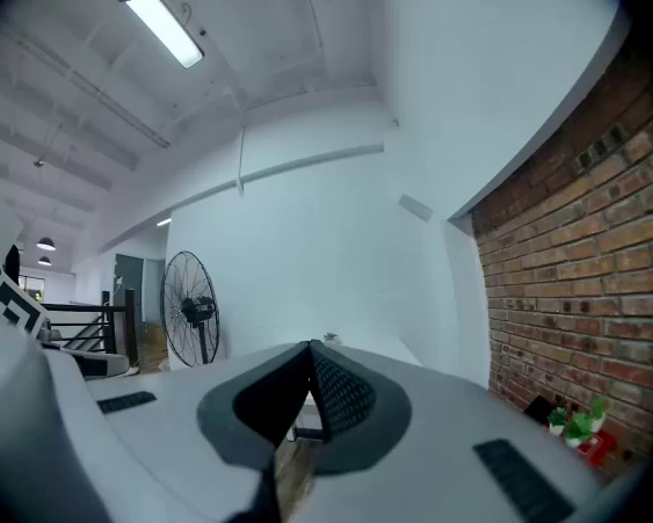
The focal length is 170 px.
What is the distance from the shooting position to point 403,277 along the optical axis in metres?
1.040

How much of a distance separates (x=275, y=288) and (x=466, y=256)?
3.898 feet

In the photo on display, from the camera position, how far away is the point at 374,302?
1044 mm

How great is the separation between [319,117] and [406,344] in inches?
73.80

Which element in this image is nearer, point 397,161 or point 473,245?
point 473,245

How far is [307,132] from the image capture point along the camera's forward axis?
1268mm

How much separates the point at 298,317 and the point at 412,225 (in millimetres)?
949

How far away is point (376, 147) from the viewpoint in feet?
3.867

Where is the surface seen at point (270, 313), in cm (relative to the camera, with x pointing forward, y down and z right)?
(113.1, 35.7, -37.4)

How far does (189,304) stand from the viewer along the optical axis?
89.4cm

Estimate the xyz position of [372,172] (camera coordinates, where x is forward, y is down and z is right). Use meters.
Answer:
(1.187, -0.652, 0.348)

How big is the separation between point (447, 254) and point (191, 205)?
215.5 centimetres

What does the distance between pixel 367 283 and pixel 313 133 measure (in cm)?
125.9

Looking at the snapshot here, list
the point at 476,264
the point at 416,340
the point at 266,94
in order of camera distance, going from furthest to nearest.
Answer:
the point at 266,94 → the point at 416,340 → the point at 476,264

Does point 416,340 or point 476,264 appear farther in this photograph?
point 416,340

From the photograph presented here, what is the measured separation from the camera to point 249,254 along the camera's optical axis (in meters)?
1.230

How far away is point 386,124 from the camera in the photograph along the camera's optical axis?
1.170 m

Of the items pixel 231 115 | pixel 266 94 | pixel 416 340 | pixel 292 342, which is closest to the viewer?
pixel 416 340

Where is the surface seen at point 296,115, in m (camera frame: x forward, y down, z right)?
(1.326, -1.366, -0.260)

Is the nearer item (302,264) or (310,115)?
(302,264)

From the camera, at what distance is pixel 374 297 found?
1049mm

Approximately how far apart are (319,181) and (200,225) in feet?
3.788

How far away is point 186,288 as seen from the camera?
1.281 metres
